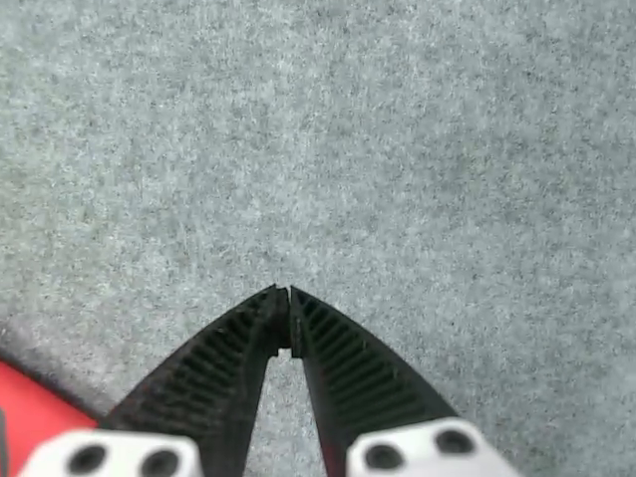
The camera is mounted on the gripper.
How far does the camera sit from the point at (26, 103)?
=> 8.2 inches.
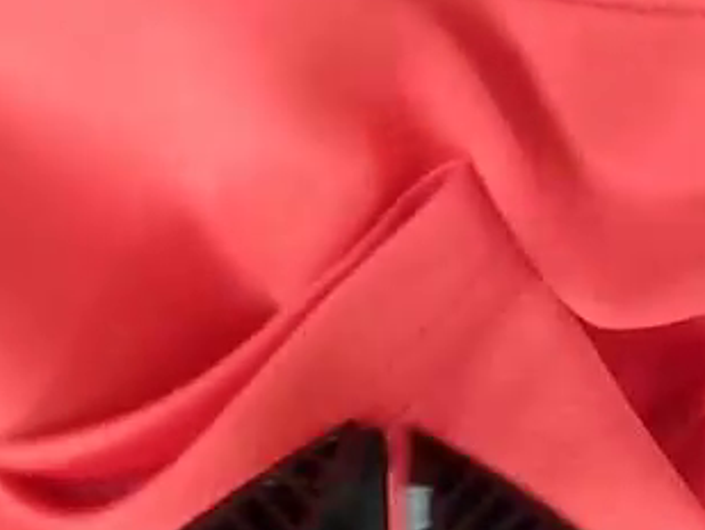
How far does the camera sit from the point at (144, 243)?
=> 5.6 inches.
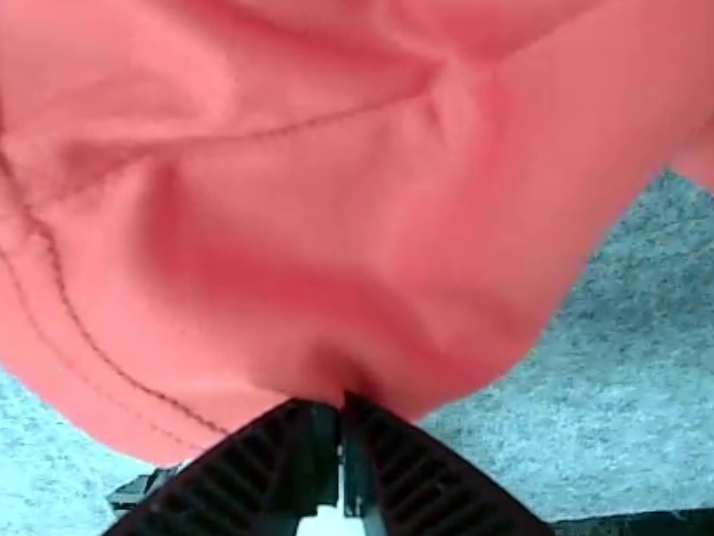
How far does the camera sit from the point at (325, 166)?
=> 6.0 inches.
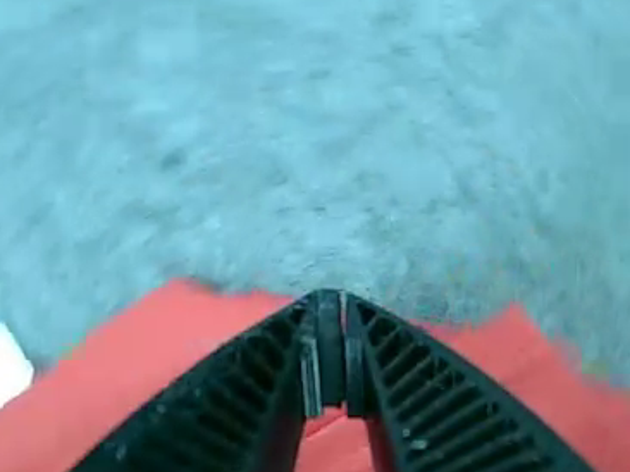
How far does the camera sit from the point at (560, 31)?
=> 7.9 inches.
